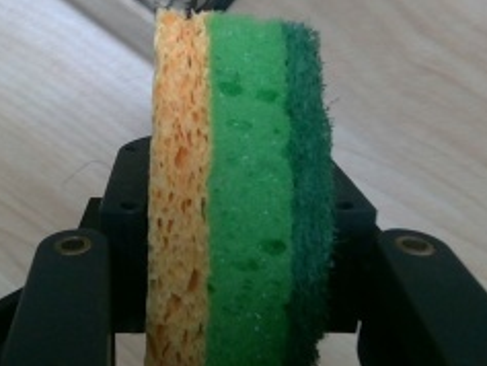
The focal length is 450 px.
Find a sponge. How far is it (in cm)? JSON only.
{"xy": [239, 200], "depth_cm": 6.5}
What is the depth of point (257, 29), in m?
0.07
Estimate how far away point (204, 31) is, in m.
0.07
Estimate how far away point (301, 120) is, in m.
0.07
